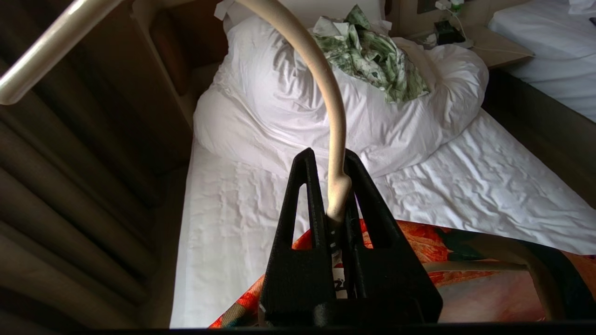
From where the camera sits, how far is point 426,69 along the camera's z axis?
1031mm

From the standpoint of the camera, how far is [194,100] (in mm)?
1472

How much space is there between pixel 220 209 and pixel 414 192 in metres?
0.64

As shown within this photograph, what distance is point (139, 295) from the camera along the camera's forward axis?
1.48 metres

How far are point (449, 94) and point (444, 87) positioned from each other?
0.101 ft

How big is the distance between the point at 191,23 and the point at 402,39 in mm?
1032

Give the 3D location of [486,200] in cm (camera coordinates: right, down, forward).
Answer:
(54.0, 8.7, 85.2)

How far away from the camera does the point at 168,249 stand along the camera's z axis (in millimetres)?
1683

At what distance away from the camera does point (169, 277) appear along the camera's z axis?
5.079ft

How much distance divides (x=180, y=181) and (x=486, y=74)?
1847 mm

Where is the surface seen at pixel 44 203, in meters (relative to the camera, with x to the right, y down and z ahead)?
(-1.091, 0.142, 1.293)

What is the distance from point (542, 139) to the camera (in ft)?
5.40

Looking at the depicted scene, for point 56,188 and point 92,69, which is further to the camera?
point 92,69

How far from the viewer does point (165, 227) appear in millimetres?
1809

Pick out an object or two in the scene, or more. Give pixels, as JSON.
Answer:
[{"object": "hanger", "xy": [326, 93]}]

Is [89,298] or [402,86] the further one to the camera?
[89,298]

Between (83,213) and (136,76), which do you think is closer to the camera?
(83,213)

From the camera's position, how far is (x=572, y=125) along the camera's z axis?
143.8 cm
